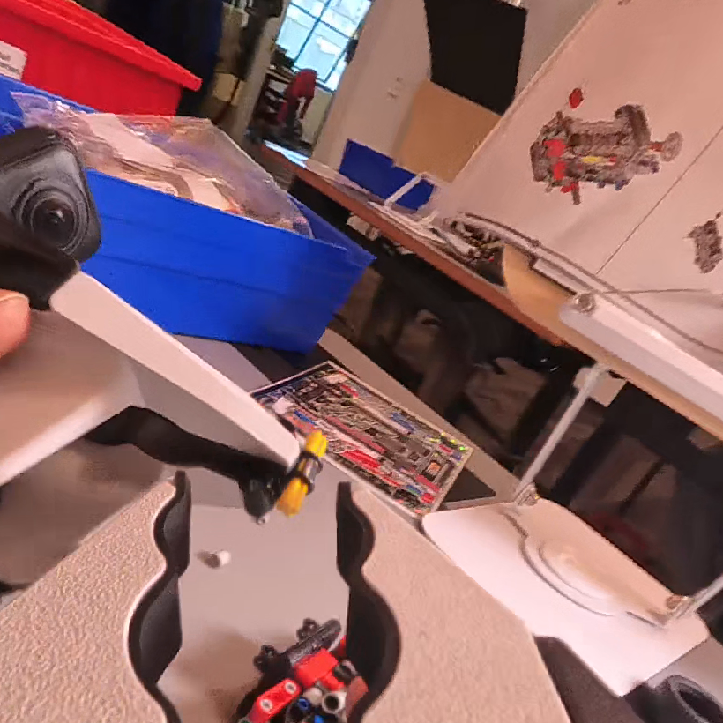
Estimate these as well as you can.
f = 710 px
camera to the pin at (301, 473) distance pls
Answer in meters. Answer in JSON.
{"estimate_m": 0.154}
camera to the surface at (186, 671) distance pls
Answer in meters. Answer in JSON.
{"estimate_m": 0.259}
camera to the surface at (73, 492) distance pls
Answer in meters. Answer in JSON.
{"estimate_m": 0.169}
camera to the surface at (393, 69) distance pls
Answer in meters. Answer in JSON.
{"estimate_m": 5.463}
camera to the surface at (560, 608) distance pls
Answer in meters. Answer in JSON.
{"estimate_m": 0.465}
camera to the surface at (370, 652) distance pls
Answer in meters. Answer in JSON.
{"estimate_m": 0.099}
